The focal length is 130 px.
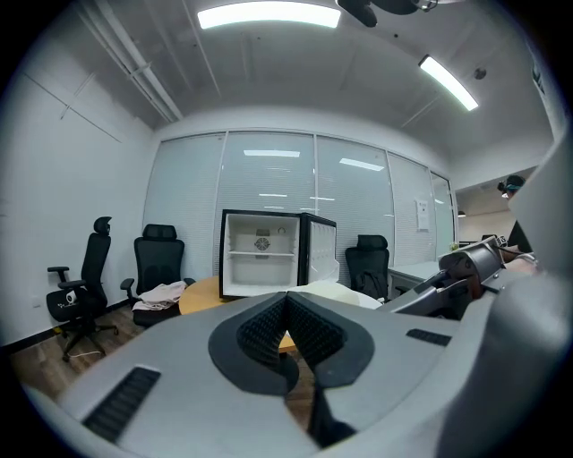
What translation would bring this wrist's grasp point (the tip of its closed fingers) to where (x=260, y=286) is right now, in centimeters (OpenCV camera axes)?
(-15.9, 29.1, 62.6)

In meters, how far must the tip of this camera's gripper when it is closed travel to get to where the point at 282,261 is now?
0.754

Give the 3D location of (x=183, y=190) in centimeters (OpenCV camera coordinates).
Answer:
(-117.0, -41.3, 129.0)

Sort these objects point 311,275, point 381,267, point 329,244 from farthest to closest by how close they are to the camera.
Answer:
point 381,267 > point 329,244 > point 311,275

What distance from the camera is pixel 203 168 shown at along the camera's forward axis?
133.3cm

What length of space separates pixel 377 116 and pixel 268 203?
2.330 meters

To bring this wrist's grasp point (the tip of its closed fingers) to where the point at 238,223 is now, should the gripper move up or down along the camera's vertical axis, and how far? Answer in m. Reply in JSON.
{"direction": "up", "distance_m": 0.079}

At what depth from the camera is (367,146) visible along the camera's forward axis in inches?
60.30

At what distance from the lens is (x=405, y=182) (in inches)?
60.73

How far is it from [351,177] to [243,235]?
1.382 m

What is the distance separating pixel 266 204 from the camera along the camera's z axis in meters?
1.351

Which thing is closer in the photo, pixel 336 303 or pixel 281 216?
pixel 336 303

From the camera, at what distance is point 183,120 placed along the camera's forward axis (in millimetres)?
1365

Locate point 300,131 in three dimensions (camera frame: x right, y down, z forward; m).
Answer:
(0.176, -1.192, 1.457)

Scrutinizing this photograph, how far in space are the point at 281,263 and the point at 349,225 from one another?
951mm

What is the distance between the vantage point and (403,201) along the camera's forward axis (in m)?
1.507

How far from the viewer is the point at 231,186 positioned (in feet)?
4.391

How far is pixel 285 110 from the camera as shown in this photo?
147.5 centimetres

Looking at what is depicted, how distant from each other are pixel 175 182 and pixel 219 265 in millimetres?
1402

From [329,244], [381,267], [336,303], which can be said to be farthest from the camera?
[381,267]

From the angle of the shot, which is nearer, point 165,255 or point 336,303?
point 336,303

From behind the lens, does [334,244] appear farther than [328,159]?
No

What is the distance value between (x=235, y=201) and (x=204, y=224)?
0.404 metres

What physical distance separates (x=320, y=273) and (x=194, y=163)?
1.737m

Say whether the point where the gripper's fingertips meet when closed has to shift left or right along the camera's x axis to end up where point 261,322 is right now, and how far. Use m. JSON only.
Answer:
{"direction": "left", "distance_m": 0.023}

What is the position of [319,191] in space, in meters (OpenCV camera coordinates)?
(0.356, -0.382, 1.405)

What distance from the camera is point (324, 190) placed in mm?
1413
